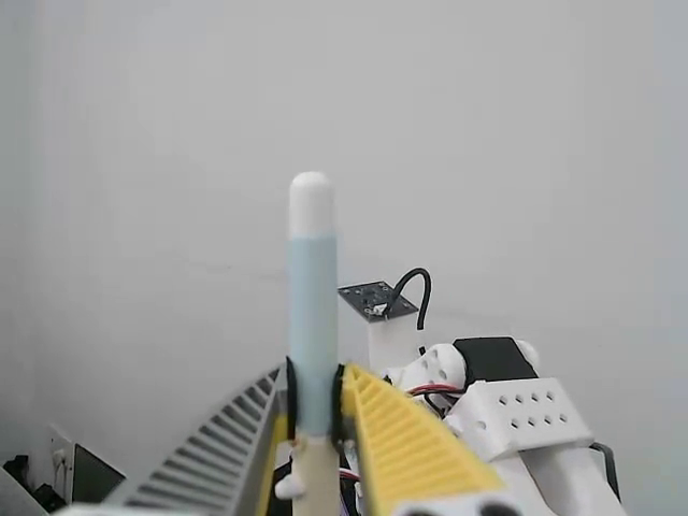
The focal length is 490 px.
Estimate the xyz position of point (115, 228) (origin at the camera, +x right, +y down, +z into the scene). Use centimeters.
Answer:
(-42.8, -4.9, 96.8)

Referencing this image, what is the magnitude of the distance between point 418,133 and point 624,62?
22.0cm

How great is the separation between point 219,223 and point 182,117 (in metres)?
0.190

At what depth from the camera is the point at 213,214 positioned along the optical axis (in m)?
0.812

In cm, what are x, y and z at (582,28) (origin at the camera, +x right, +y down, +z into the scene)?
(24.3, -21.9, 47.8)

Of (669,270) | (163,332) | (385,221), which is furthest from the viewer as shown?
(163,332)

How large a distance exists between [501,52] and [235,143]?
16.23 inches

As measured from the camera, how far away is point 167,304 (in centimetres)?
90.8

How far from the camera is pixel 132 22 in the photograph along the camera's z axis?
2.823 feet

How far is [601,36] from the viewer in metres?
0.469

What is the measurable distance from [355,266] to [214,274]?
0.275m

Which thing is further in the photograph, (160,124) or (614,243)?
(160,124)

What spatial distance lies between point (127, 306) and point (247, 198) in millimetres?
399

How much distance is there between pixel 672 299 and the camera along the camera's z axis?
1.495 feet

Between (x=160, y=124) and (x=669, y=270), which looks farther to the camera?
(x=160, y=124)

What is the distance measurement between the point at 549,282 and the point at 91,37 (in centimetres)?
92.3

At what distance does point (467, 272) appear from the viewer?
0.583 m

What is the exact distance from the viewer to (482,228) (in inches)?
22.28

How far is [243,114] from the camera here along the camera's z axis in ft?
2.463

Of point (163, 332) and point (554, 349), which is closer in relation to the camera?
point (554, 349)

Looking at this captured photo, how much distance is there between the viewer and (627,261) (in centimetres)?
47.7

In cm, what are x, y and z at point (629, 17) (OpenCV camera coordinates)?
(27.6, -21.9, 45.3)

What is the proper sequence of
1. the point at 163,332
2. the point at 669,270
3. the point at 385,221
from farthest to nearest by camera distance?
the point at 163,332
the point at 385,221
the point at 669,270
